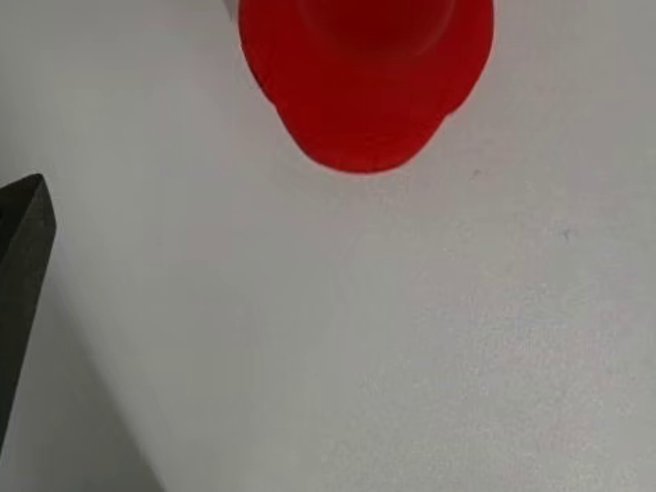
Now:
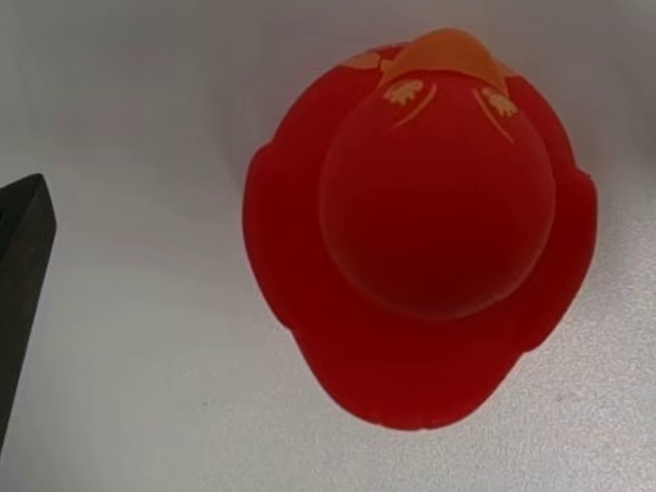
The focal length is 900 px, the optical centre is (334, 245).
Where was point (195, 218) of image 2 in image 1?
[197, 37]
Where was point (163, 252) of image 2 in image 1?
[172, 65]
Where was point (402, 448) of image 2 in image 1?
[357, 221]
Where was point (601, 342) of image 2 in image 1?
[506, 132]
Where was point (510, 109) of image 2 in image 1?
out of view
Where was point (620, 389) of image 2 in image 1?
[521, 170]
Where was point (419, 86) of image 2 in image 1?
out of view
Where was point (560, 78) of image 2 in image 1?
out of view
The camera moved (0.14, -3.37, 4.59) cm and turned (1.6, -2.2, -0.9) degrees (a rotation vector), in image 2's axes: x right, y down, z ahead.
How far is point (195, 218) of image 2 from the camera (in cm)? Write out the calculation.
In image 1: (197, 37)
Lens distortion: small
Without the rotation = (197, 37) rotated by (-1.6, 2.2, 0.9) degrees = (236, 62)
Disparity in y = 62 − 218 = -156 px
Pixels from centre = 62 − 245 = -183 px
Depth = (focal length × move down − pixels from centre × move ahead) ÷ disparity = (900 × (-3.37) − (-183) × 4.59) ÷ (-156) = (-3033 − (-839.97)) ÷ (-156) = -2193.03 ÷ (-156) = 14.1 cm
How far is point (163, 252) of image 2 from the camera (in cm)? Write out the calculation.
In image 1: (172, 65)
Lens distortion: small
Without the rotation = (172, 65) rotated by (-1.6, 2.2, 0.9) degrees = (211, 90)
Disparity in y = 90 − 252 = -162 px
Pixels from centre = 90 − 245 = -155 px
Depth = (focal length × move down − pixels from centre × move ahead) ÷ disparity = (900 × (-3.37) − (-155) × 4.59) ÷ (-162) = (-3033 − (-711.45)) ÷ (-162) = -2321.55 ÷ (-162) = 14.3 cm
